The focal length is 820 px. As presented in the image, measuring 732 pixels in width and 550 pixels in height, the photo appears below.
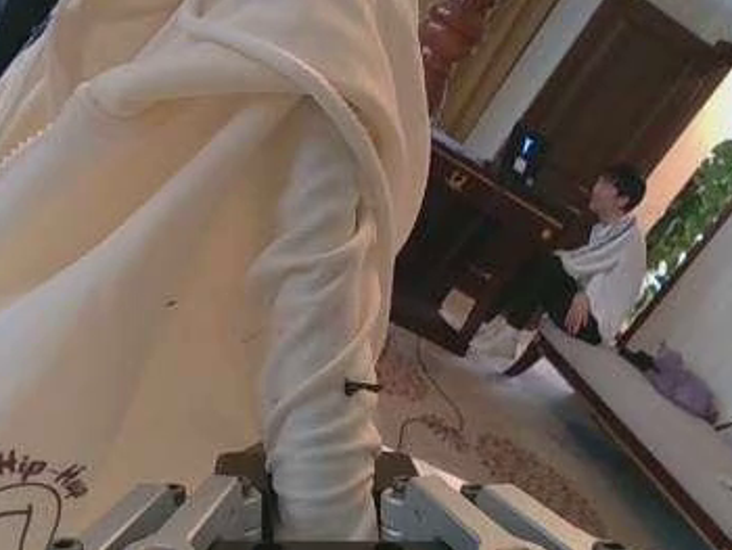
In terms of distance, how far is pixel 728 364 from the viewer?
4215 millimetres

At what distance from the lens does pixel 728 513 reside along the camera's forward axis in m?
3.037

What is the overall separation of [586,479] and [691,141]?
8.039 ft

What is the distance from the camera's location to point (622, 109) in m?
5.001

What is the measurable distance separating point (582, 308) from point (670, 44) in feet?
6.507

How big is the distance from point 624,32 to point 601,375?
2.190 metres

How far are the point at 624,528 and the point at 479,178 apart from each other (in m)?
1.505

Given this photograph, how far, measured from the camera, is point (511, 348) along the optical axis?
4315 millimetres

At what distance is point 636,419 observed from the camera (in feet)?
11.375

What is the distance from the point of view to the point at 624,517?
3.373 m

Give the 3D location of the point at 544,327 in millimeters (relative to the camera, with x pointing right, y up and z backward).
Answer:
(843, -251, -4047)

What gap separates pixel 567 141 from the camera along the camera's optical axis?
5012mm

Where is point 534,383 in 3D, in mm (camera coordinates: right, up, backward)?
(847, -558, -4313)

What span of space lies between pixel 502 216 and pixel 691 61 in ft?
6.801

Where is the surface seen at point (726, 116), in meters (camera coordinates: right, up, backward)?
(2.061, 0.918, -4.981)

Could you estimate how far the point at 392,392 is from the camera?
9.822ft

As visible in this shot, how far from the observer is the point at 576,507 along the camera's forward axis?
10.288 feet
